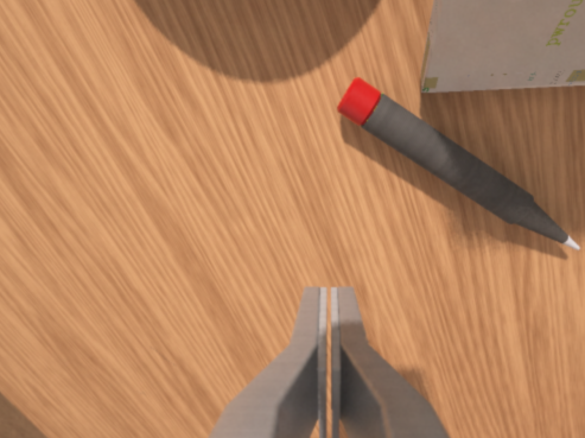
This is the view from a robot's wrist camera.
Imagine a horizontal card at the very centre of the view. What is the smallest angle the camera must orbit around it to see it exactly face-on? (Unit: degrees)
29 degrees
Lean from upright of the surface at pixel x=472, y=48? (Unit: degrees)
46 degrees
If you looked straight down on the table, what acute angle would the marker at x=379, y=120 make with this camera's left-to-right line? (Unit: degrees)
29 degrees
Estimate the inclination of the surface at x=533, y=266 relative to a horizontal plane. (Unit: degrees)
0 degrees
